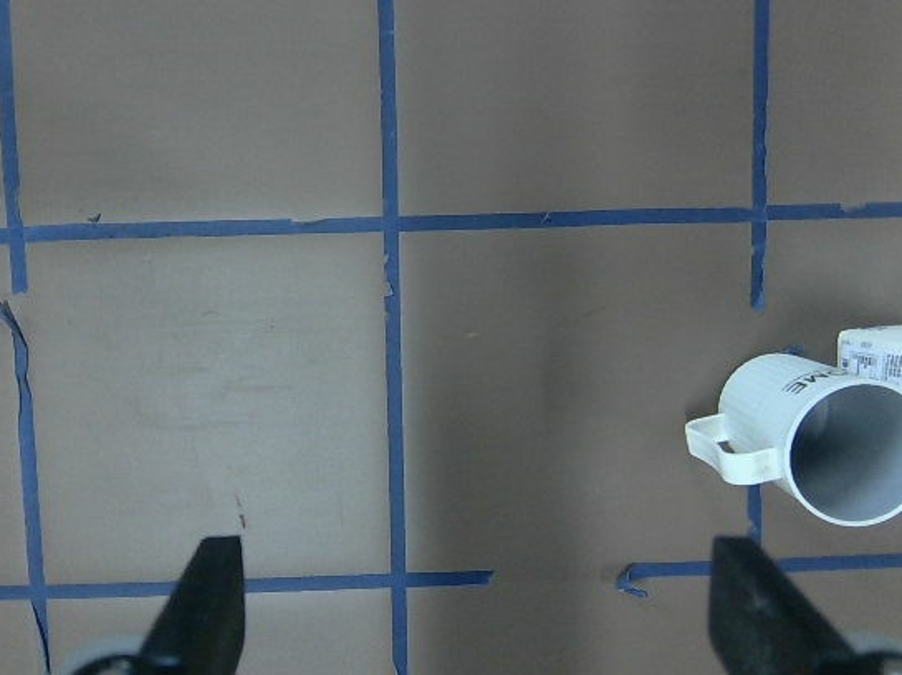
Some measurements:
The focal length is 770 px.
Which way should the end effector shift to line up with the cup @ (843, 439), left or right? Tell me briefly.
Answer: That's right.
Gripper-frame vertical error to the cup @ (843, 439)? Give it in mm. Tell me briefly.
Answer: Move 81 mm down.
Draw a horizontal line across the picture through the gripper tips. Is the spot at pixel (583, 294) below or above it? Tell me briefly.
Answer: The spot at pixel (583, 294) appears above the gripper tips in the picture.
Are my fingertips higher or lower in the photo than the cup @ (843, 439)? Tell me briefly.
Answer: In the photo, the fingertips appear lower than the cup @ (843, 439).
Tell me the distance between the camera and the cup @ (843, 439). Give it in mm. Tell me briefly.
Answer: Depth: 491 mm.
